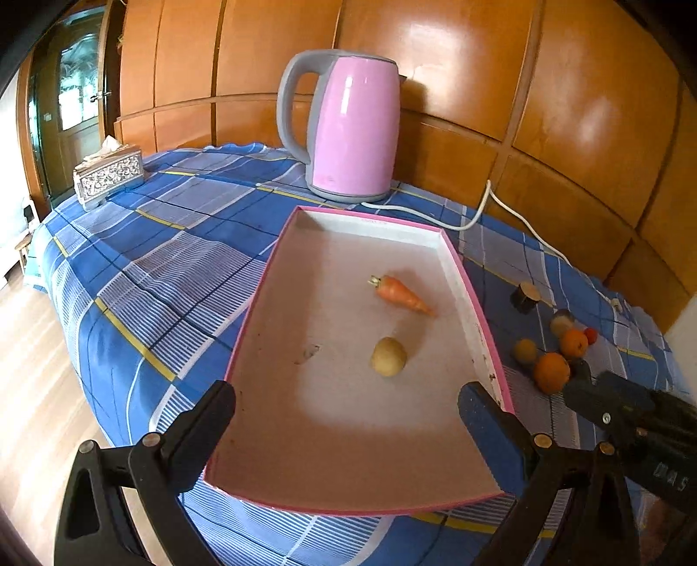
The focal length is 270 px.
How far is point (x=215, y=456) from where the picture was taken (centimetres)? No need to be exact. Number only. 12
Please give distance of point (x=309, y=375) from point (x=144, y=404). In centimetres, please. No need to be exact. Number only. 13
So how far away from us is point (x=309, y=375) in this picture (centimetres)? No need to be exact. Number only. 18
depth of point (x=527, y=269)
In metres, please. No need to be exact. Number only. 0.36
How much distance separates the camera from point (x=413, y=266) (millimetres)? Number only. 295
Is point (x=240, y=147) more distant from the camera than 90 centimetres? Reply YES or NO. NO
